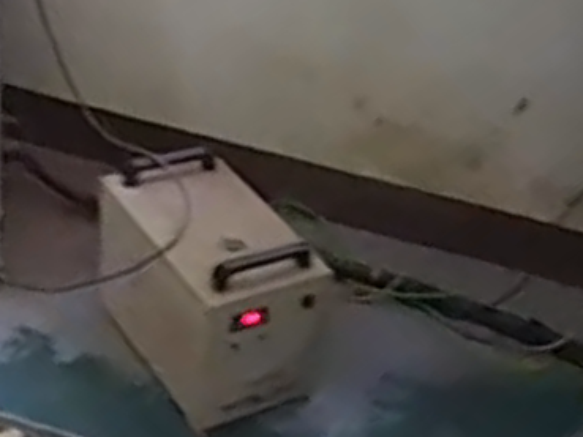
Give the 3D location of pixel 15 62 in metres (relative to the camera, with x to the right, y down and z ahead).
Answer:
(-0.619, -0.351, 2.595)

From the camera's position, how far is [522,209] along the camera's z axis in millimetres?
2697

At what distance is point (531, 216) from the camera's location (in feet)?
8.84

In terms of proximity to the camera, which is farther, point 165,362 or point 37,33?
point 37,33

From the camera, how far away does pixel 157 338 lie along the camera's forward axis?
2203 mm

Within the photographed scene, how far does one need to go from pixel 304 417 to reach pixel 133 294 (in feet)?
1.36

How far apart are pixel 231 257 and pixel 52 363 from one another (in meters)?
0.50

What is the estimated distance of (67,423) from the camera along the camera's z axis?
2304 millimetres

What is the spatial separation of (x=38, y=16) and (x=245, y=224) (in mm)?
700

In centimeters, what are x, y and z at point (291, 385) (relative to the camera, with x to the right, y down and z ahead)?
(0.1, 33.2, 223.1)

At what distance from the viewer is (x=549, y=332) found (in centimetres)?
255.6

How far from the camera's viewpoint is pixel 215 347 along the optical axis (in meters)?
2.11

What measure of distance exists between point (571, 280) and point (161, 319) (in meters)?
1.07

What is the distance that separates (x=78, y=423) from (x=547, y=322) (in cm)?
107.5

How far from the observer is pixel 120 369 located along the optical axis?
2.29 metres

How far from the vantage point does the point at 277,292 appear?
213.1cm

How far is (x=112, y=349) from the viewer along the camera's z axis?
2278mm

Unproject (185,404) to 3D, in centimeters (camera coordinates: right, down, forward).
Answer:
(-20.9, 37.1, 225.5)

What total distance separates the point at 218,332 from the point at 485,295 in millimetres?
867
